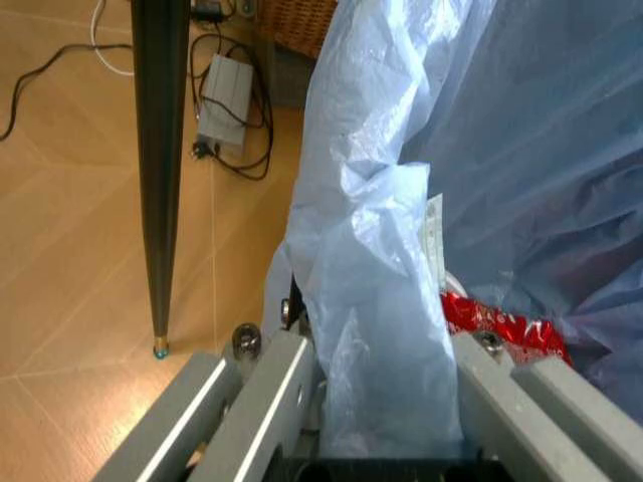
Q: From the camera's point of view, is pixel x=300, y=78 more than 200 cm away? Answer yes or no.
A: no
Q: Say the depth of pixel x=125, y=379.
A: approximately 71.0 cm
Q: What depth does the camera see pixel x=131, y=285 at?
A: approximately 77.7 cm
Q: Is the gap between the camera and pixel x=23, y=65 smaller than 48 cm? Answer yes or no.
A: no
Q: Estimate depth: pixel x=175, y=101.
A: approximately 32.3 cm
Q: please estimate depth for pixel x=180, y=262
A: approximately 83.0 cm
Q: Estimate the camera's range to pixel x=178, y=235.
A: approximately 85.5 cm
